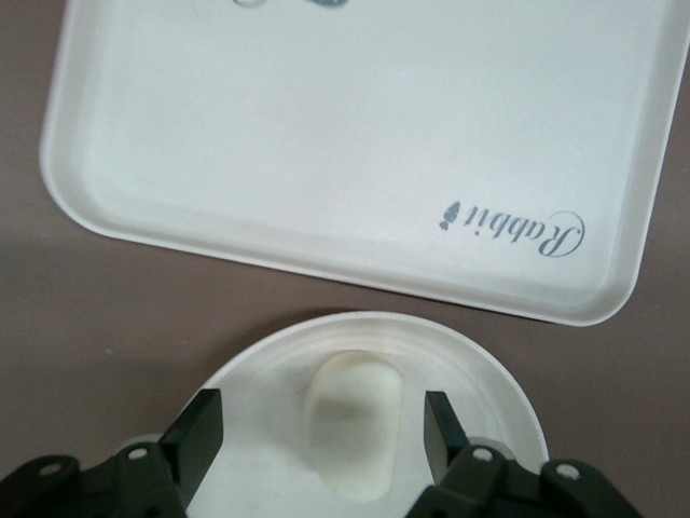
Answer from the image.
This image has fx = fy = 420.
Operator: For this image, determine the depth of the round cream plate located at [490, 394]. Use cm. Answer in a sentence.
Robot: The round cream plate located at [490, 394] is at a depth of 21.6 cm.
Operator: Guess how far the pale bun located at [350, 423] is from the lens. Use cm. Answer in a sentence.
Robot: In this image, the depth of the pale bun located at [350, 423] is roughly 18.3 cm.
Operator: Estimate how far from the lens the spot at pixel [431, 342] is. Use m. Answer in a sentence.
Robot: The estimated depth of the spot at pixel [431, 342] from the camera is 0.207 m.
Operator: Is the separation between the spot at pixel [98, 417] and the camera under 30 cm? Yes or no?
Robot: yes
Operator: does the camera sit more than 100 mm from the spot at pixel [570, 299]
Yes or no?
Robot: yes
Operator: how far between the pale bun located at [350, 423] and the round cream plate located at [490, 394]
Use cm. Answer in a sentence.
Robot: A straight line from the pale bun located at [350, 423] to the round cream plate located at [490, 394] would be 8.0 cm long.
